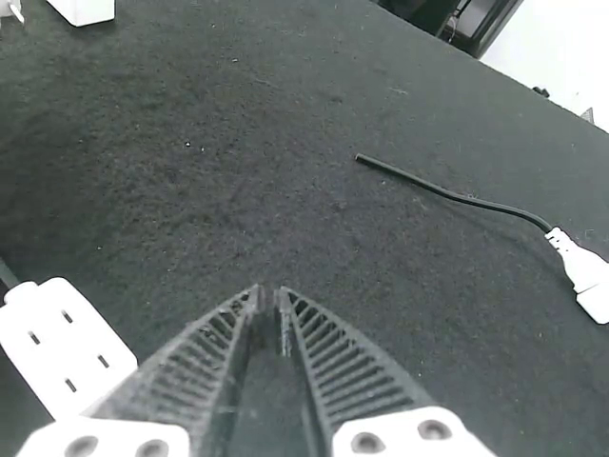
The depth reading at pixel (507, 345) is 0.223 meters.
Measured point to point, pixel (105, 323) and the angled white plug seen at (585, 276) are 0.257 meters apart.
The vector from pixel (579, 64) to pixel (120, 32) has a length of 1.670 meters.
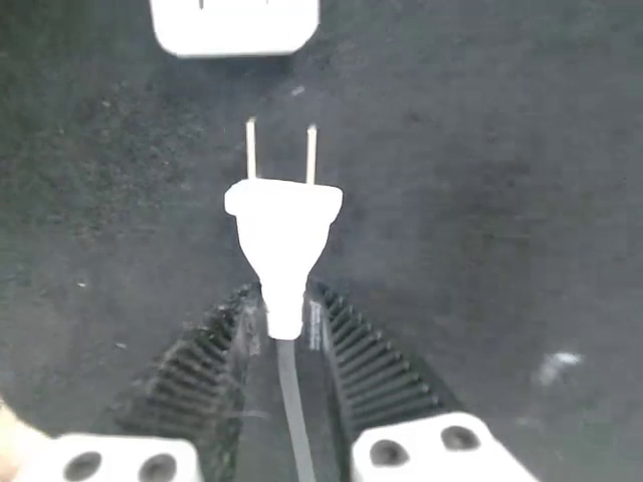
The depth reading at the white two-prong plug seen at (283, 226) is 0.104 meters.
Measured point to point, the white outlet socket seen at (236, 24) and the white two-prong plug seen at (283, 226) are 0.042 meters apart.
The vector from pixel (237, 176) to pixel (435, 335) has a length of 0.080 meters.
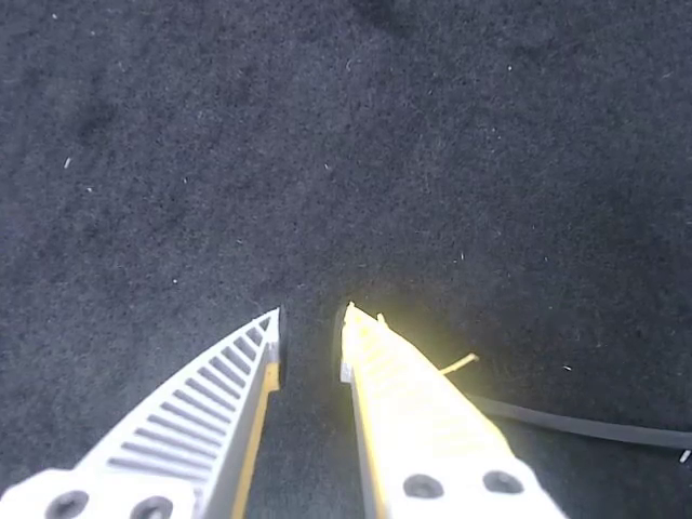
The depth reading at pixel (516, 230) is 0.151 meters.
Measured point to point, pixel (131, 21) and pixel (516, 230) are 0.137 meters apart.
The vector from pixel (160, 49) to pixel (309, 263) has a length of 0.082 meters.
